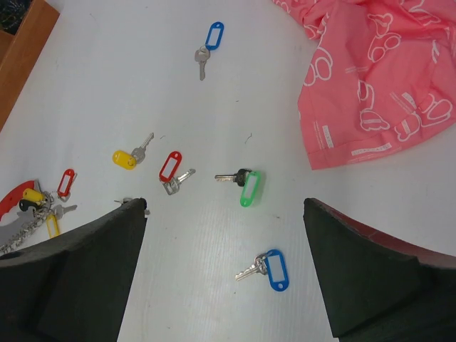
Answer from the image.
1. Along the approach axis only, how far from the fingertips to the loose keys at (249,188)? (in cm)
About 12.5 centimetres along the axis.
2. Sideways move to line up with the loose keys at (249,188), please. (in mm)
Should be 30 millimetres right.
